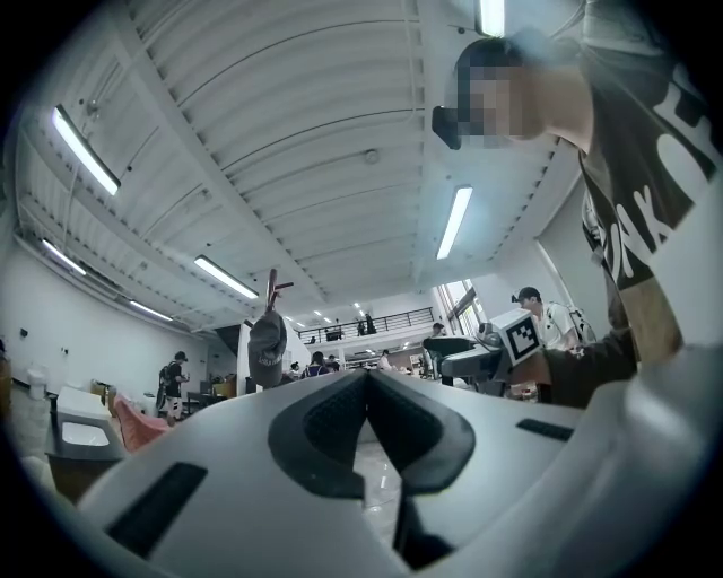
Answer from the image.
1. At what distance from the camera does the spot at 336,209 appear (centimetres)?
181.6 centimetres
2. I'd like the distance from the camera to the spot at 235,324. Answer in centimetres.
378.8 centimetres
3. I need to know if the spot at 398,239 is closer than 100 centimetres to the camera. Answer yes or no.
No
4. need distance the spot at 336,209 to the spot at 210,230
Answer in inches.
63.7 inches
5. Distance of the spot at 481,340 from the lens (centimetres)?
25.5 centimetres
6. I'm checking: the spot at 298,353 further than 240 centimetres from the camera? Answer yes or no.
Yes
